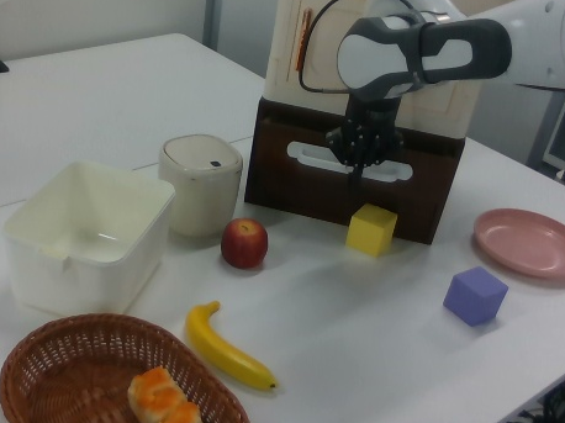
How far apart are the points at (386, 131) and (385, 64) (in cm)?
27.3
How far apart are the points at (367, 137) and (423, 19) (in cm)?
25.3
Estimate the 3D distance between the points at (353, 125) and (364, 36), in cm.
24.3
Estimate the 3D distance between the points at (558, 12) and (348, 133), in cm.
44.3
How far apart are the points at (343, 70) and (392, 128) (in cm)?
23.6
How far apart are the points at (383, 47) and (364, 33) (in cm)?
3.7
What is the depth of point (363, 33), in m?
0.90
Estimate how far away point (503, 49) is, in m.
0.75
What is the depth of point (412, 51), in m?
0.84
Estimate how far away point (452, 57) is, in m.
0.80
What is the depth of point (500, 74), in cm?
76.8
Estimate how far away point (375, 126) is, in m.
1.10
